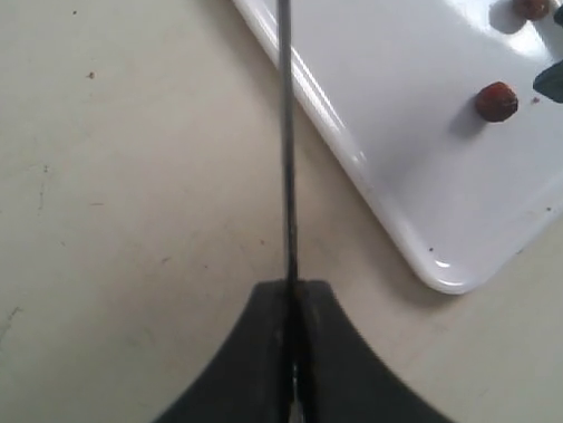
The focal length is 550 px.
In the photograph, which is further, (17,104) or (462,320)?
(462,320)

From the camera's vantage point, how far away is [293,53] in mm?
315

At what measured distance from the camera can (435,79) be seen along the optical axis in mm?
339

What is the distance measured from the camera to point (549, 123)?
361 millimetres

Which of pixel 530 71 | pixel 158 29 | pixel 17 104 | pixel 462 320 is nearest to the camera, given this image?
pixel 17 104

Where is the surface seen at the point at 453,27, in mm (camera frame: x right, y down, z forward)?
(110, -118, 345)

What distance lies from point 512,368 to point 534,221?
9.2 cm

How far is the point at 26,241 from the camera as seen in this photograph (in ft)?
0.900

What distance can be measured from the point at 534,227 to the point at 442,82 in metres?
0.109

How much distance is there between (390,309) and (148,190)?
0.506 ft

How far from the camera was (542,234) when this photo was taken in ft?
1.168

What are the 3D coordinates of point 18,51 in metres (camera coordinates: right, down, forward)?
(-0.134, -0.081, 0.277)

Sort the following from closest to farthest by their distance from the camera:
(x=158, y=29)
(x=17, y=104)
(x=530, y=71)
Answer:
1. (x=17, y=104)
2. (x=158, y=29)
3. (x=530, y=71)

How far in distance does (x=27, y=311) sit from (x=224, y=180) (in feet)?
0.383

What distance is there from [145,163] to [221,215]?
49 millimetres

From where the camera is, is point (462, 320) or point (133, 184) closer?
point (133, 184)

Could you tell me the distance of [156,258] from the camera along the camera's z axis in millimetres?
291

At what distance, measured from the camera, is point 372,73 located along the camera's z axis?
32.8 centimetres

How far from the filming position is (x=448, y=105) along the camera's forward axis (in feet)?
1.119

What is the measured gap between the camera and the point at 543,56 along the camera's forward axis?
36.3 centimetres

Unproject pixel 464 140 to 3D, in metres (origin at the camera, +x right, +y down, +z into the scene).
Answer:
(0.115, -0.045, 0.343)

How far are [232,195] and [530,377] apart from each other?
21.6 centimetres

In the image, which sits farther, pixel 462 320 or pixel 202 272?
pixel 462 320
